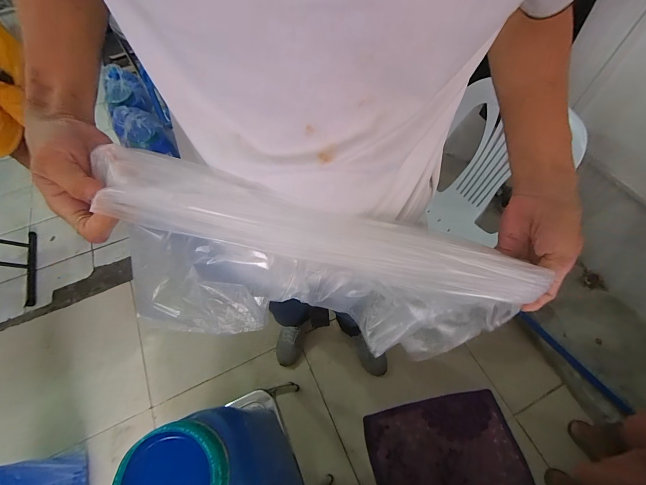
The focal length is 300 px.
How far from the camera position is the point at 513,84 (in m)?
0.33

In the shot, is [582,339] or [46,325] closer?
[582,339]

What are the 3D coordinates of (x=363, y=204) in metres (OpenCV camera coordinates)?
(0.039, -0.036, 0.293)

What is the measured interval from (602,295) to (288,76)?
4.669ft

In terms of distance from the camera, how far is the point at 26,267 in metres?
1.51

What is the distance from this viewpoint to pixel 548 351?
117.6 centimetres

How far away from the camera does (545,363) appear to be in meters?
1.17

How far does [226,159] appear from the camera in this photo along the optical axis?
271 millimetres

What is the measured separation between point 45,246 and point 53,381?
0.71 m

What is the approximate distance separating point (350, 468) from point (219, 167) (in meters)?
1.16

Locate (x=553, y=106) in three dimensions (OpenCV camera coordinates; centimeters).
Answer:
(24.3, -14.3, 31.9)

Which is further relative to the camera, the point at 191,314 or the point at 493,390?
the point at 493,390

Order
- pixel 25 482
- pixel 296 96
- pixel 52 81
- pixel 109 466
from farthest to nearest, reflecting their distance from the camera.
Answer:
pixel 109 466
pixel 25 482
pixel 52 81
pixel 296 96

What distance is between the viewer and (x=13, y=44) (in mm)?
1007

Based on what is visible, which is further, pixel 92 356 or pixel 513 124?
pixel 92 356

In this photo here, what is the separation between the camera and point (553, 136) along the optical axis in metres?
0.32

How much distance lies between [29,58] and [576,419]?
5.262 ft

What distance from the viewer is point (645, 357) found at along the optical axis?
101.3 centimetres

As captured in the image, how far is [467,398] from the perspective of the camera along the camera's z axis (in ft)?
3.67

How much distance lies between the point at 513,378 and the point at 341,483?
0.74 m

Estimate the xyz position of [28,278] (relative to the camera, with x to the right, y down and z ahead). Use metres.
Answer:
(-1.445, 0.175, 1.487)

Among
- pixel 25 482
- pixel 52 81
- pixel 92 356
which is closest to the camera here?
pixel 52 81

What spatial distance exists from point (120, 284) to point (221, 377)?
26.64 inches
